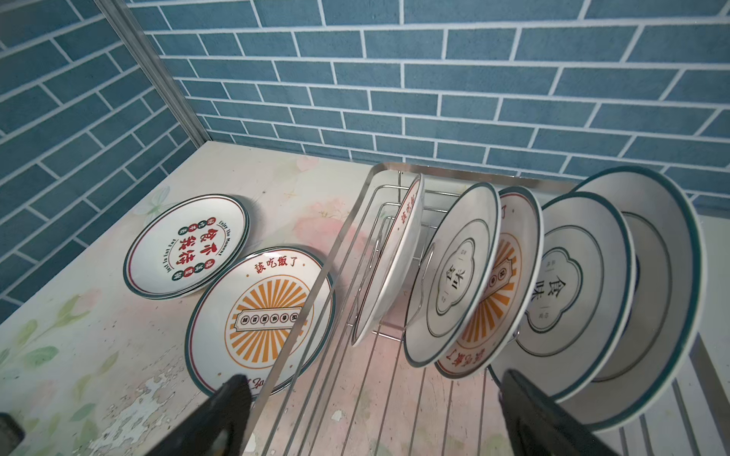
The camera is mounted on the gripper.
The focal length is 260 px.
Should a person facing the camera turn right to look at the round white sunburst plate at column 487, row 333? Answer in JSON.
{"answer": "no"}

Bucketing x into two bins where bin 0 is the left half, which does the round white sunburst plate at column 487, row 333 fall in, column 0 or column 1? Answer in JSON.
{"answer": "column 1"}

